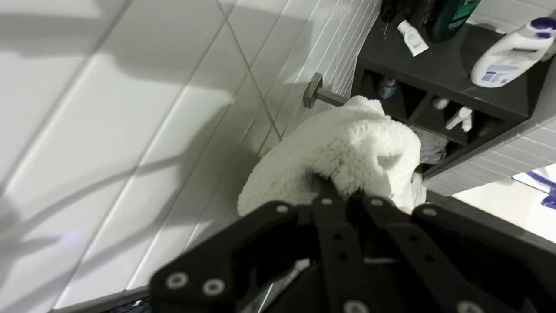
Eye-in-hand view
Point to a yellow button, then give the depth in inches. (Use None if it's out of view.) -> None
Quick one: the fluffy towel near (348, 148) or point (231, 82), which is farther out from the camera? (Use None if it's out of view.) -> Point (231, 82).
